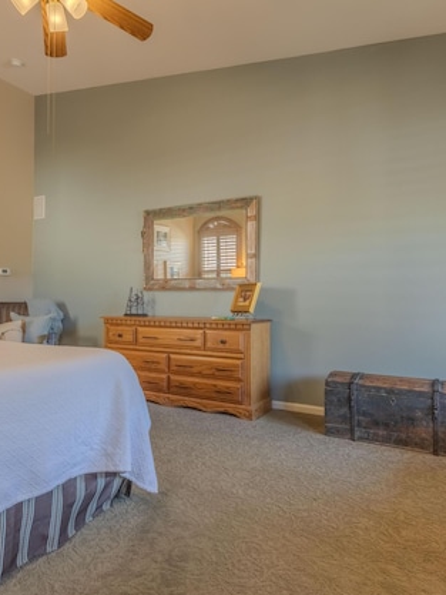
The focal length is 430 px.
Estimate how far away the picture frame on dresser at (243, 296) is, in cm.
367.2
